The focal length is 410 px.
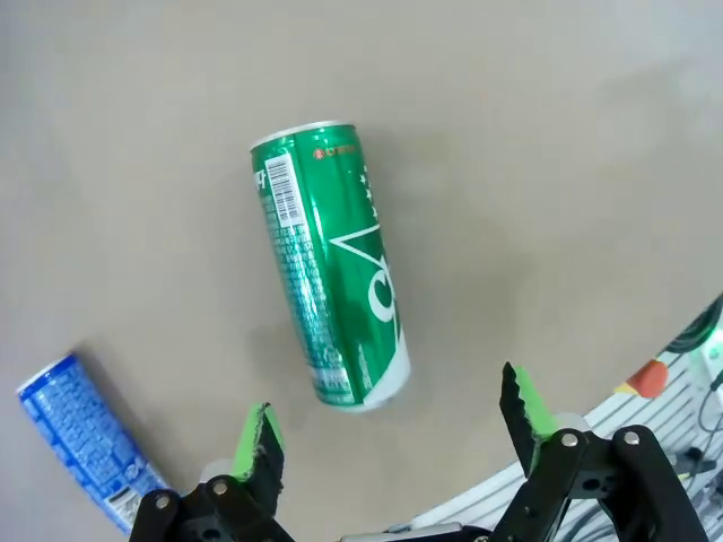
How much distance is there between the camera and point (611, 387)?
255mm

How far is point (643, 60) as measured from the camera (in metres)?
0.210

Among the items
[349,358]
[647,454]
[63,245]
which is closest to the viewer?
[647,454]

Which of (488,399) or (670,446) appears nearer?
(488,399)

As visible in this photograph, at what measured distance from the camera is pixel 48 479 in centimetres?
24.6

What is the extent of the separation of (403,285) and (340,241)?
6.9 centimetres

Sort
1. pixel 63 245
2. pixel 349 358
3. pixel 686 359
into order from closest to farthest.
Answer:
pixel 349 358, pixel 63 245, pixel 686 359

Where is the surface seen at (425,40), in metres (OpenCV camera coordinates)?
(0.037, -0.136, 0.205)

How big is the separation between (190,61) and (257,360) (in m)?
0.181

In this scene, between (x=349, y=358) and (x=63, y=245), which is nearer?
(x=349, y=358)

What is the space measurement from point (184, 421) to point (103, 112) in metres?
0.203

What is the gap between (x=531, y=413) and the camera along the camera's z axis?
0.108 meters

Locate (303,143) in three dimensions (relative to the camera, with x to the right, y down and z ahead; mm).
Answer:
(-24, -55, 163)

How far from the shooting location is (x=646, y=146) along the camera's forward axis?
223 millimetres

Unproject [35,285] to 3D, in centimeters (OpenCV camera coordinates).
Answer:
(-22.1, 0.5, 21.5)

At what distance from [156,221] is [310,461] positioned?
0.586 feet

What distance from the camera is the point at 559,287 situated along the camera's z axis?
0.237 meters

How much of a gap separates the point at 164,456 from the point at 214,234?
162mm

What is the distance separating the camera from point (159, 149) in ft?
0.679

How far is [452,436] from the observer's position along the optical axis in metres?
0.253

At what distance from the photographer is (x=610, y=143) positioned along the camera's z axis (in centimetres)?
22.1

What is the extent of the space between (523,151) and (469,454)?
0.200 m
